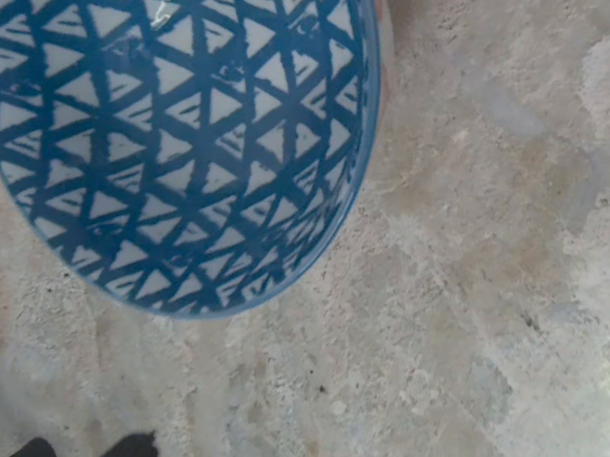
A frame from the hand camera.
How much is the distance from the surface at (232, 246) to the surface at (238, 228)? In cm, please.
0.8 cm

Distance from camera to the surface at (127, 76) minus distance to the surface at (571, 29): what is it?
[a] 5.4 cm
[b] 7.9 cm
[c] 3.7 cm
[d] 2.5 cm
[a] 5.4 cm

Which of the surface at (28, 379) and the surface at (475, 164) is at the front, depth-wise?
[a] the surface at (475, 164)
[b] the surface at (28, 379)
[a] the surface at (475, 164)

How far does the surface at (238, 228) lie from the point of view of this shot?
[a] 18.4 cm
[b] 11.2 cm
[a] 18.4 cm

